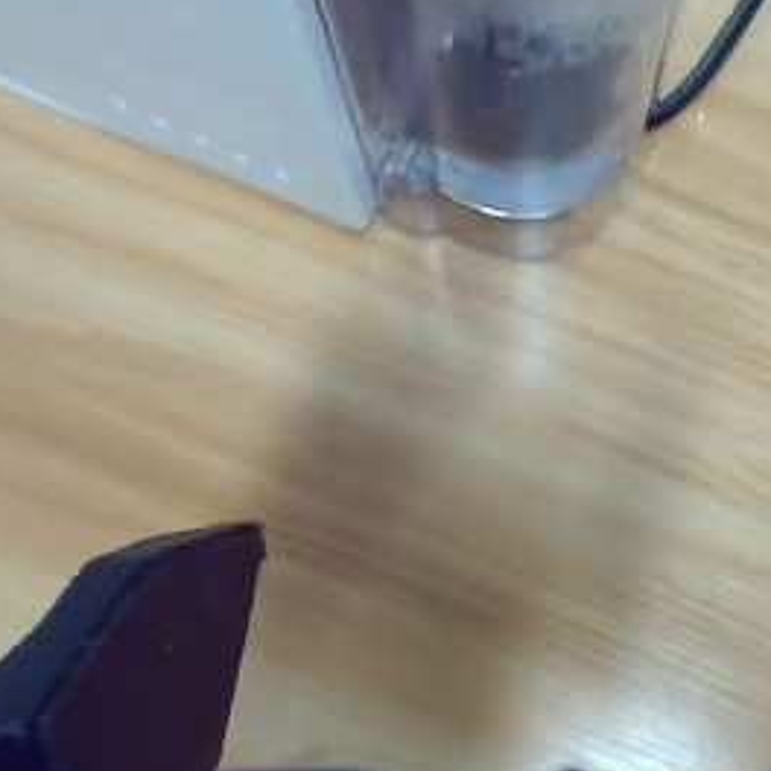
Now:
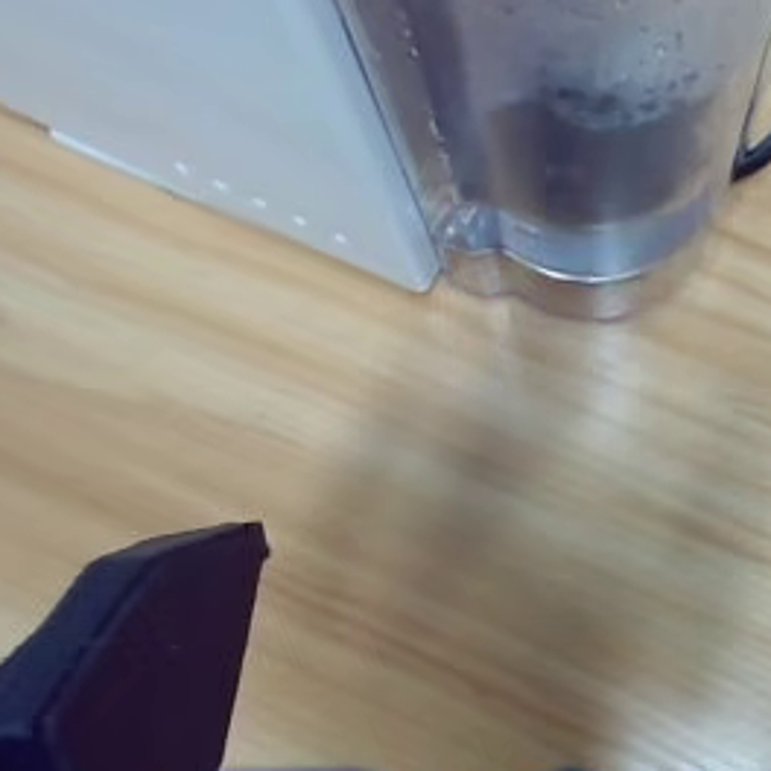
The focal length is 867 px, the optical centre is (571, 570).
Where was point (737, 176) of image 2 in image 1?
[650, 125]
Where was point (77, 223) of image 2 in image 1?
[12, 162]
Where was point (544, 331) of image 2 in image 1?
[476, 268]
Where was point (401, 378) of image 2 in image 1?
[342, 312]
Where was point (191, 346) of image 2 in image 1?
[134, 282]
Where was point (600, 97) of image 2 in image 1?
[535, 40]
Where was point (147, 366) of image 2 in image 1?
[91, 302]
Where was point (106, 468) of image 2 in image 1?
[54, 401]
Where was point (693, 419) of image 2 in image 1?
[615, 348]
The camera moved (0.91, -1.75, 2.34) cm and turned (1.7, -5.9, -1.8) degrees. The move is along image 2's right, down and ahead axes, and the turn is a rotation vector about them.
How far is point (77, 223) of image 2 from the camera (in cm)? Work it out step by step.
Same point in image 1: (12, 162)
Lens distortion: small
Without the rotation = (12, 162) rotated by (-1.7, 5.9, 1.8) degrees = (149, 200)
Disparity in x = 149 − 77 = 72 px
Pixels from centre = 149 − 571 = -422 px
Depth = (focal length × move right − pixels from centre × move ahead) ÷ disparity = (867 × 0.91 − (-422) × 2.34) ÷ 72 = (788.97 − (-987.48)) ÷ 72 = 1776.45 ÷ 72 = 24.7 cm
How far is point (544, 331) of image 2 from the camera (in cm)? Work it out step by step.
Same point in image 1: (476, 268)
Lens distortion: small
Without the rotation = (476, 268) rotated by (-1.7, 5.9, 1.8) degrees = (575, 297)
Disparity in y = 297 − 331 = -34 px
Pixels from centre = 297 − 570 = -273 px
Depth = (focal length × move down − pixels from centre × move ahead) ÷ disparity = (867 × (-1.75) − (-273) × 2.34) ÷ (-34) = (-1517.25 − (-638.82)) ÷ (-34) = -878.43 ÷ (-34) = 25.8 cm
